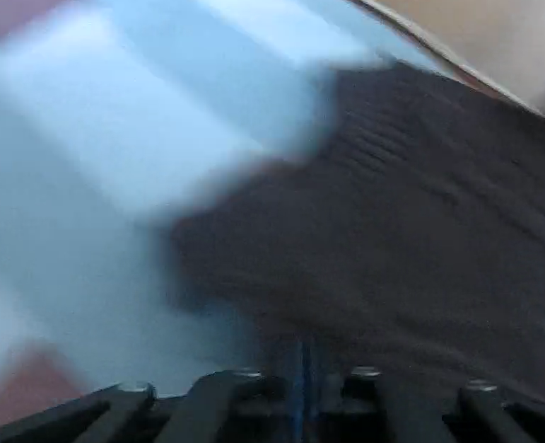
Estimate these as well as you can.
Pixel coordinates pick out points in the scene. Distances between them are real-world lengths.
The estimated distance from the spot at pixel (203, 421) to the spot at pixel (344, 101) is eight inches.
The estimated distance from the spot at pixel (61, 129) to the spot at pixel (391, 260) is six inches.
The estimated distance from the spot at pixel (130, 117) to the spot at pixel (263, 195) is three inches.
Ranking the spot at pixel (391, 260) and the spot at pixel (344, 101) by depth, the farther comes out as the spot at pixel (344, 101).
Measured from the camera, the spot at pixel (61, 129) is nine inches away.
Of the spot at pixel (203, 421) and the spot at pixel (130, 117), the one in front from the camera's view is the spot at pixel (203, 421).
The camera sees the spot at pixel (263, 195) at a depth of nine inches.
The camera sees the spot at pixel (174, 127) at a depth of ten inches.
